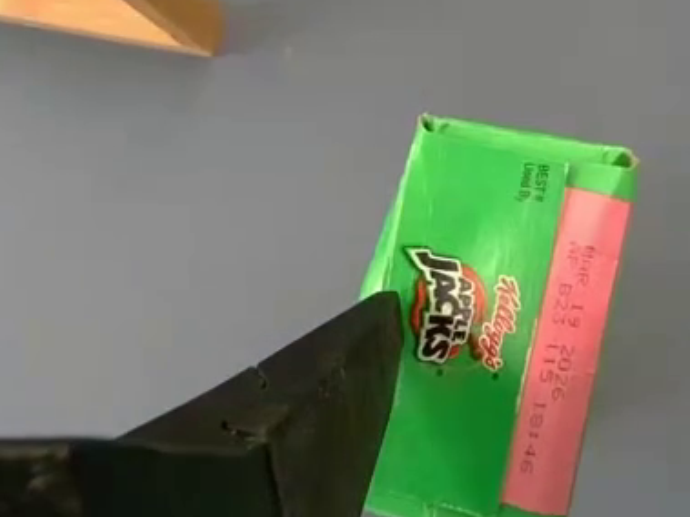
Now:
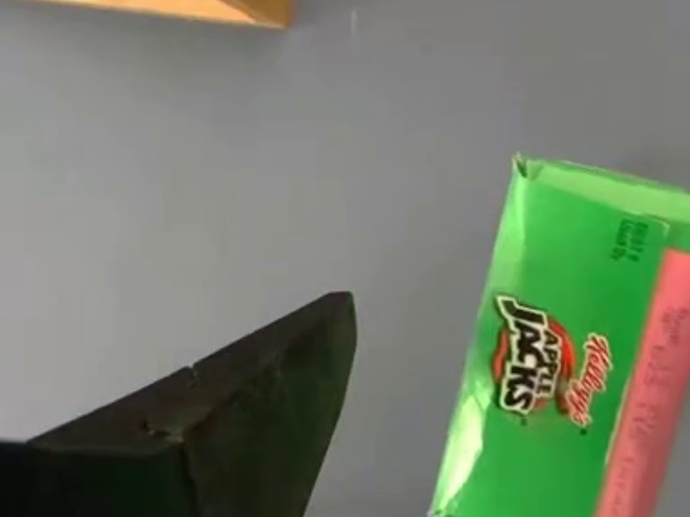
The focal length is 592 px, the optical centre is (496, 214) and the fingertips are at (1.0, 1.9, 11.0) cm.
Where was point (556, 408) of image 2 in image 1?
[469, 354]
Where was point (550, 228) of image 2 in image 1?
[457, 178]
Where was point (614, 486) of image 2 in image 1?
[526, 436]
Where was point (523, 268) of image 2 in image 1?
[434, 220]
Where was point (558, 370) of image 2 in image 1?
[471, 315]
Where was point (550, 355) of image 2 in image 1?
[465, 301]
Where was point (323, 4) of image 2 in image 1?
[255, 36]
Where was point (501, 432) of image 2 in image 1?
[418, 383]
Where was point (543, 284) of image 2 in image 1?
[455, 233]
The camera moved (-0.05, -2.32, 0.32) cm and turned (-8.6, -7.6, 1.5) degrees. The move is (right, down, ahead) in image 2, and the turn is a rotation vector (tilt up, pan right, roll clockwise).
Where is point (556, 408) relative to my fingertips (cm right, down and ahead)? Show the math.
Match in image 1: (469, 354)
Lens distortion: small
Without the rotation = (469, 354) rotated by (8.6, 7.6, -1.5) degrees = (550, 263)
Parallax in y = 263 - 408 = -145 px
Pixels from centre = 263 - 214 = 49 px
Depth = (focal length × move down - pixels from centre × move ahead) / parallax = (592 × (-2.32) - 49 × 0.32) / (-145) = (-1373.44 - 15.68) / (-145) = -1389.12 / (-145) = 9.6 cm
Right of the camera = (x - centre x) × depth / focal length = (556 - 496) × 9.6 / 592 = 1.0 cm
Down from the camera = (y - centre y) × depth / focal length = (408 - 214) × 9.6 / 592 = 3.1 cm
Offset = (right, down, depth) - fingertips = (1.0, 3.1, 9.6) - (1.0, 1.9, 11.0) = (0.0, 1.2, -1.4) cm
Between the fingers? yes
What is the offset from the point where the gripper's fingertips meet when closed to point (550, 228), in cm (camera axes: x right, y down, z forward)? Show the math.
Match in image 1: (457, 178)
Lens distortion: small
Without the rotation = (457, 178) rotated by (8.6, 7.6, -1.5) degrees = (534, 87)
Parallax in y = 87 - 228 = -141 px
Pixels from centre = 87 - 214 = -127 px
Depth = (focal length × move down - pixels from centre × move ahead) / parallax = (592 × (-2.32) - (-127) × 0.32) / (-141) = (-1373.44 - (-40.64)) / (-141) = -1332.8 / (-141) = 9.5 cm
Right of the camera = (x - centre x) × depth / focal length = (550 - 496) × 9.5 / 592 = 0.9 cm
Down from the camera = (y - centre y) × depth / focal length = (228 - 214) × 9.5 / 592 = 0.2 cm
Offset = (right, down, depth) - fingertips = (0.9, 0.2, 9.5) - (1.0, 1.9, 11.0) = (-0.1, -1.7, -1.5) cm
Between the fingers? no
